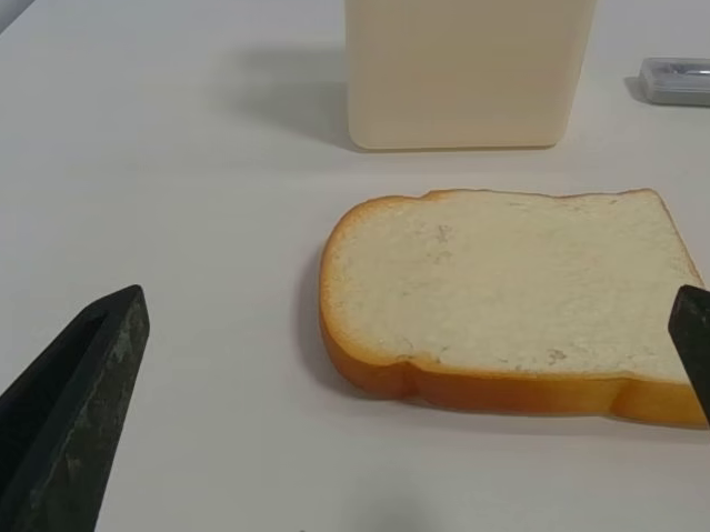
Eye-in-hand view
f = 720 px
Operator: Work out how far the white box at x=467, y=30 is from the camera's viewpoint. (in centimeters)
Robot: ~32.3 centimeters
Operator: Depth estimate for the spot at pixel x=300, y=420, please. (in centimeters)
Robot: ~22.6 centimeters
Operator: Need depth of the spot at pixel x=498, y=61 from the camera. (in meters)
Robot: ~0.333 meters
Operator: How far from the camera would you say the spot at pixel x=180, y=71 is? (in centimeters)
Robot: ~44.5 centimeters
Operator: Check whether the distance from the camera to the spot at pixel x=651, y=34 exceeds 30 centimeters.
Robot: yes
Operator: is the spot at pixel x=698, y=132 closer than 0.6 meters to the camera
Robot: yes
